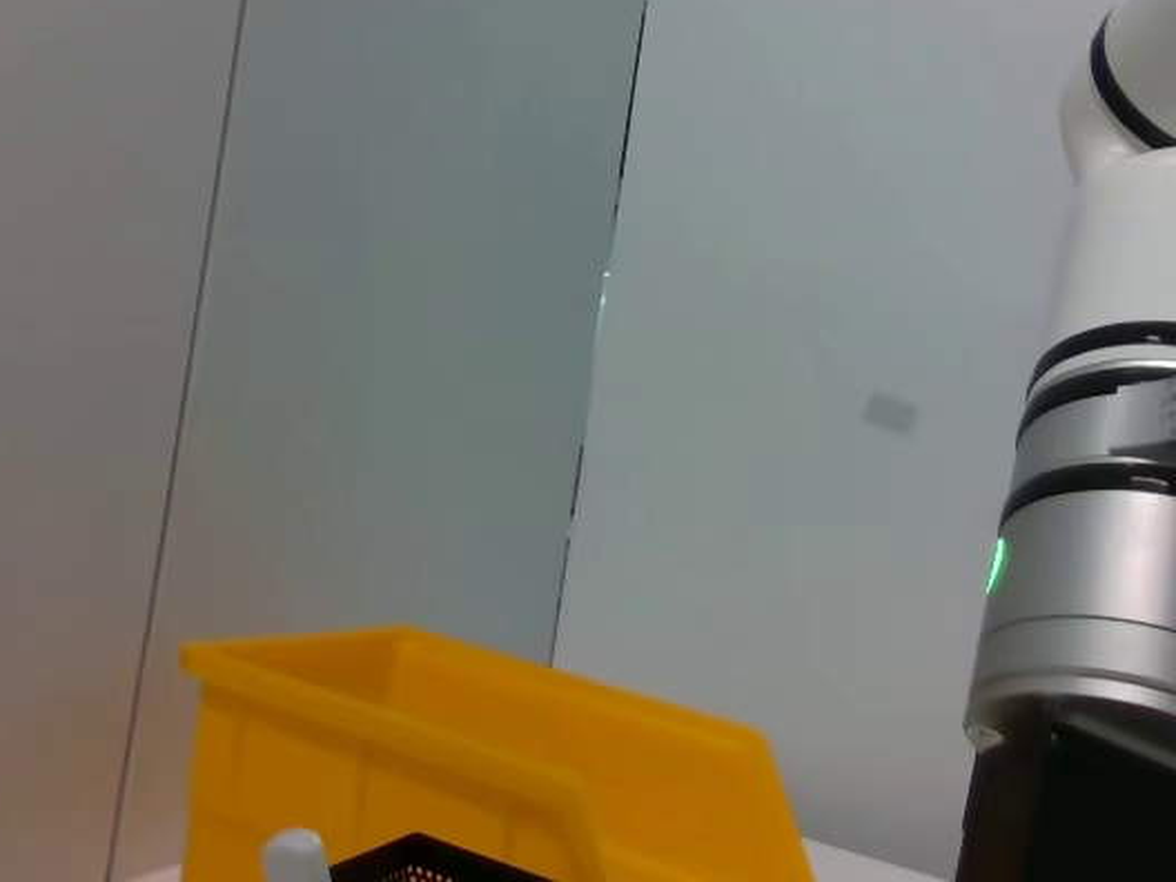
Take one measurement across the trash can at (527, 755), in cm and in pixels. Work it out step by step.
Actual size ≈ 22.1 cm
Opposite edges: (192, 755), (769, 755)
Apparent size = 769 − 192 = 577 px
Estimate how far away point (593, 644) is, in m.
0.94
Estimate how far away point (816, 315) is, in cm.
90.3
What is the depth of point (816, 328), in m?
0.90
